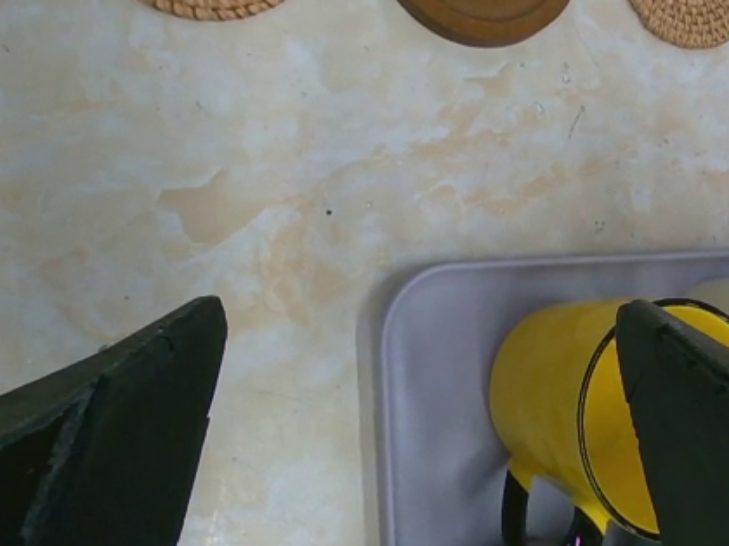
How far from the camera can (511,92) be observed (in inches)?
12.87

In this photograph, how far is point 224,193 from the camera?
291mm

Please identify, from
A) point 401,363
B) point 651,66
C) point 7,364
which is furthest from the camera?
point 651,66

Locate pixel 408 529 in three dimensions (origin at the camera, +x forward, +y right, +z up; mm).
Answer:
(304, 20, -113)

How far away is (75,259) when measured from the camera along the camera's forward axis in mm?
276

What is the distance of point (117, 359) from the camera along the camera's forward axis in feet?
0.365

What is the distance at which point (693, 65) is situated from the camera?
0.356 meters

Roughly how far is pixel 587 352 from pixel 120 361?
0.179m

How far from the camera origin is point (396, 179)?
1.019ft

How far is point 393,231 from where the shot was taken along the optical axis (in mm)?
309

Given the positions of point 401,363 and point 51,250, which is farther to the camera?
point 401,363

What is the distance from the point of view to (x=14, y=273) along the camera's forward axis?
0.887ft

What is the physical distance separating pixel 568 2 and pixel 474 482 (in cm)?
23.8

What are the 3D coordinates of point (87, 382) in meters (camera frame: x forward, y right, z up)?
(0.102, -0.040, -0.016)

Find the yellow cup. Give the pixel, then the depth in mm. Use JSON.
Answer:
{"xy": [564, 394], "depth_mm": 247}

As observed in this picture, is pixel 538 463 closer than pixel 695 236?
Yes

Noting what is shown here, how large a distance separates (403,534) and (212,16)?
24.0cm

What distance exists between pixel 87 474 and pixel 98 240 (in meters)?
0.199
